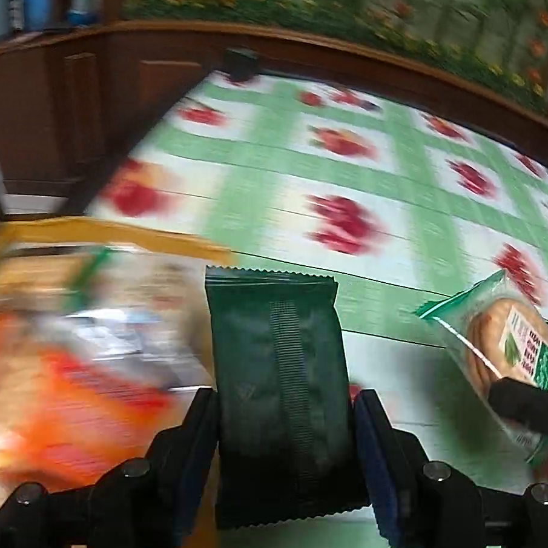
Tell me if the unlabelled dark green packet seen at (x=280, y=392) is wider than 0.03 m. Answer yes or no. Yes
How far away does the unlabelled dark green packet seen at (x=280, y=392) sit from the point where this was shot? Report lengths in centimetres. 12.4
